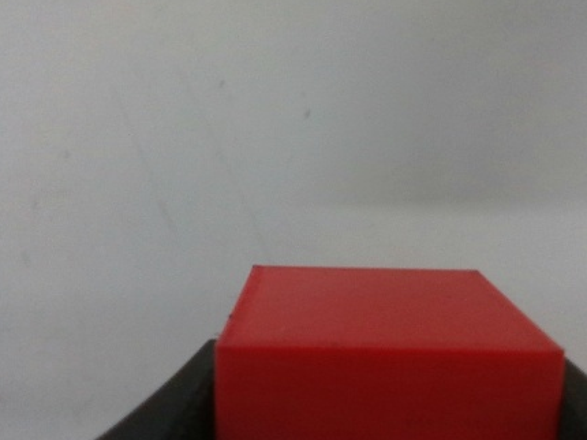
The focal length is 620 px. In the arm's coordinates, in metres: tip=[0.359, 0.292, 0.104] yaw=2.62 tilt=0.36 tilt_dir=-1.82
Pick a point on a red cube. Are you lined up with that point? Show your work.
Red cube: pixel (388, 372)
Where the gripper would land: (370, 393)
Error right in the picture: about 0.004 m
Error up in the picture: about 0.009 m
Picture right, in the arm's axes = (cos(yaw), sin(yaw)) = (cos(2.62), sin(2.62)) = (-0.867, 0.498)
Picture up, in the arm's axes = (-sin(yaw), cos(yaw)) = (-0.498, -0.867)
Move = error right * picture right + error up * picture up = 0.004 * (-0.867, 0.498) + 0.009 * (-0.498, -0.867) = (-0.008, -0.006) m
Goal = tip + move = (0.359, 0.292) + (-0.008, -0.006) = (0.351, 0.286) m
Distance to move = sqrt((-0.008)^2 + (-0.006)^2) = 0.010 m
Lined up (within 0.02 m)? 0.010 < 0.02, so yes
